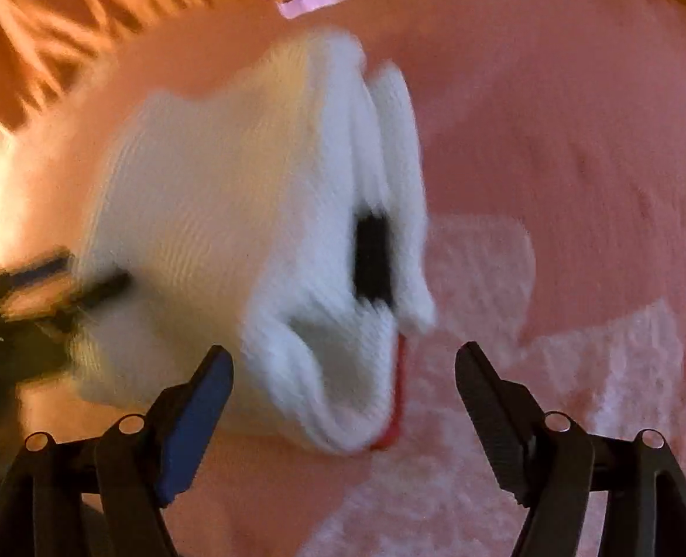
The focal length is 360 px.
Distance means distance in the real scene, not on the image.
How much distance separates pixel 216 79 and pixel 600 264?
1.282ft

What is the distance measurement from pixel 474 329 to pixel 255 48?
1.189 feet

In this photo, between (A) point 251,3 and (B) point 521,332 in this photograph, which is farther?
(A) point 251,3

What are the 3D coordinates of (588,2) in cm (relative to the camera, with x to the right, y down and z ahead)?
(30.3, -33.1, 26.7)

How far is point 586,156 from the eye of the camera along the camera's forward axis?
0.711ft

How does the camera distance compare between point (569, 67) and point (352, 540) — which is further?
point (569, 67)

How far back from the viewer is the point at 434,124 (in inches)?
9.91

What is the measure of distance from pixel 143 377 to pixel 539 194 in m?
0.265

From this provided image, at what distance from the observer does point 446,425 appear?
7.06 inches

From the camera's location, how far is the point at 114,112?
1.163ft

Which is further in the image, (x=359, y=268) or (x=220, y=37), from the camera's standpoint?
(x=220, y=37)

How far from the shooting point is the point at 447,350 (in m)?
0.196

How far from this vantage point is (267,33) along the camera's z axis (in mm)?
344

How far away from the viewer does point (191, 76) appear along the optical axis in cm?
34.3

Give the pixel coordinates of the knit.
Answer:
(250, 240)

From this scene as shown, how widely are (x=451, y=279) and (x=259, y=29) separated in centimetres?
36.8

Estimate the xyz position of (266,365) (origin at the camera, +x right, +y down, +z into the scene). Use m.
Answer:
(-0.028, 0.033, 0.130)

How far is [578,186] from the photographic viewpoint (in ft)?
0.693
